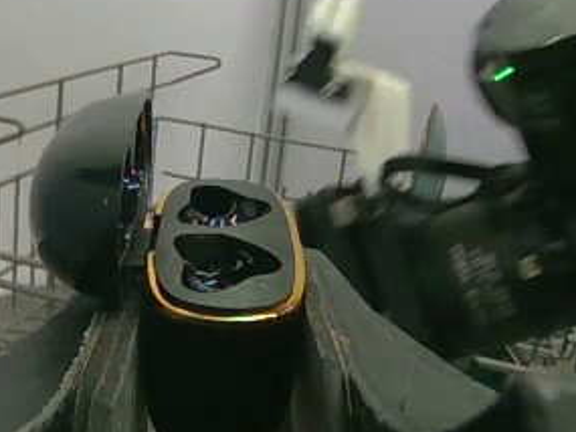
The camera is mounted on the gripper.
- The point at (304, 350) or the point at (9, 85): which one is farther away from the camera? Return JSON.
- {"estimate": "point at (9, 85)"}
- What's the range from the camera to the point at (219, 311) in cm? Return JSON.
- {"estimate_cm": 10.5}
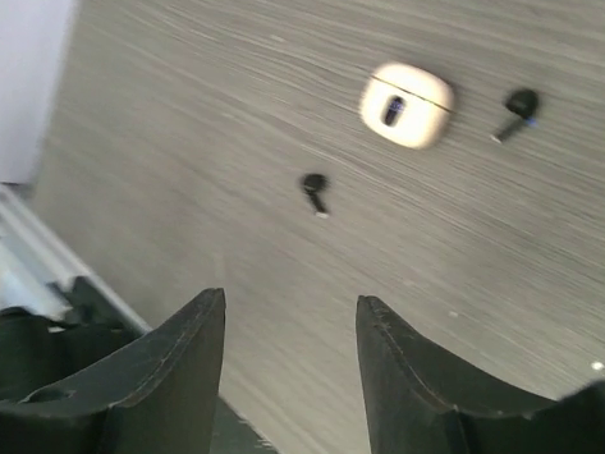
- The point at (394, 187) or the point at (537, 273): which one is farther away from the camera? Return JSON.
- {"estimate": "point at (394, 187)"}
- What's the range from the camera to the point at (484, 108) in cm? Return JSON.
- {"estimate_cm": 29.6}
